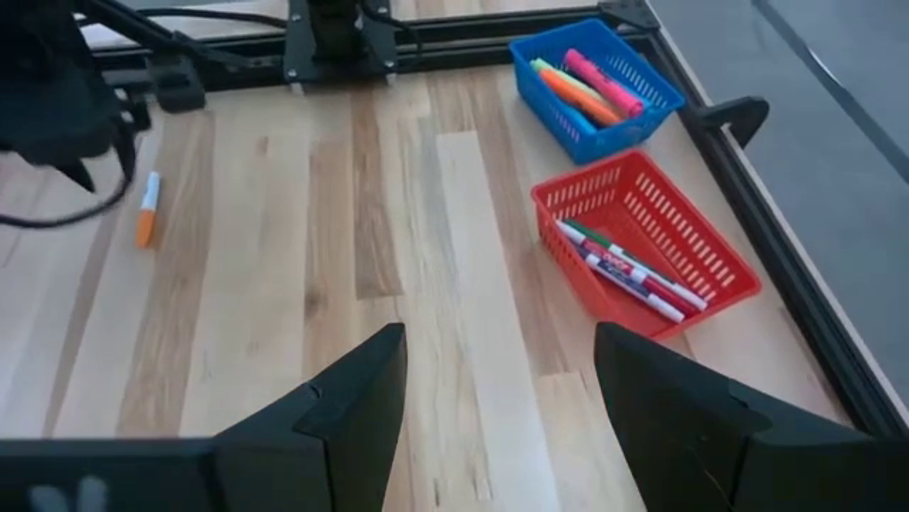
For the marker at (147, 214) to get to the blue basket at (597, 86), it must be dragged across the image to the right.
direction to move the red basket at (646, 243) to reach the marker at (147, 214), left or right: left
Vertical direction in the photo, the blue basket at (597, 86) to the red basket at (646, 243): down.
The blue basket at (597, 86) is the target; the vertical direction the marker at (147, 214) needs to travel in the image is up.
